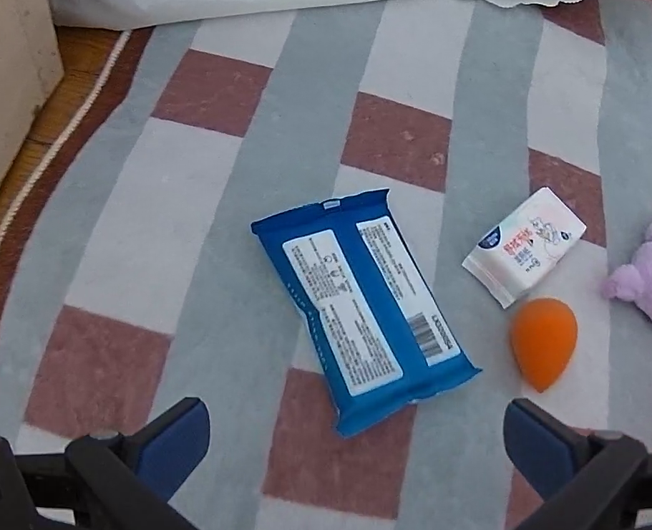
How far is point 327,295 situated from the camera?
27.3cm

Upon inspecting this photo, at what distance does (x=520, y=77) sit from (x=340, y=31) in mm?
151

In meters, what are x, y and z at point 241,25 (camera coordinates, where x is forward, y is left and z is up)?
(0.372, 0.065, 0.180)

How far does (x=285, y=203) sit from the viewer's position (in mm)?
319

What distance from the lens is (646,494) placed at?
80mm

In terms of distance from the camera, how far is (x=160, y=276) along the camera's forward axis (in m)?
0.29

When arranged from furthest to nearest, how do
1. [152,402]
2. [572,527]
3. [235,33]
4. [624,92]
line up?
1. [624,92]
2. [235,33]
3. [152,402]
4. [572,527]

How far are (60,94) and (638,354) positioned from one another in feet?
1.44

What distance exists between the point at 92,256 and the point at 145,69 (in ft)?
0.48

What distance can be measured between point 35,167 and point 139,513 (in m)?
0.30

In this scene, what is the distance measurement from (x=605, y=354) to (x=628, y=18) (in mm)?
306

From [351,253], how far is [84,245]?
152mm

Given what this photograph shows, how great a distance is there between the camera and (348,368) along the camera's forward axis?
257 millimetres

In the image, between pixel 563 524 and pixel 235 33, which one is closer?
pixel 563 524

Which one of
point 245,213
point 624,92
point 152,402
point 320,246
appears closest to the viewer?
point 152,402

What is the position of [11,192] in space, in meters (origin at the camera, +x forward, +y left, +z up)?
(0.291, 0.197, 0.046)

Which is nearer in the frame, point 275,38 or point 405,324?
point 405,324

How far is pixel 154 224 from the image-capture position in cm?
29.8

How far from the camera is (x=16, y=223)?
0.28 meters

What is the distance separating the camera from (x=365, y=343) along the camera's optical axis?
0.26 metres

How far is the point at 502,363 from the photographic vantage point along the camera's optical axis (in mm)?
300

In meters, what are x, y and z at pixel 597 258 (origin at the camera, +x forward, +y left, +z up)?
(0.348, -0.193, 0.005)
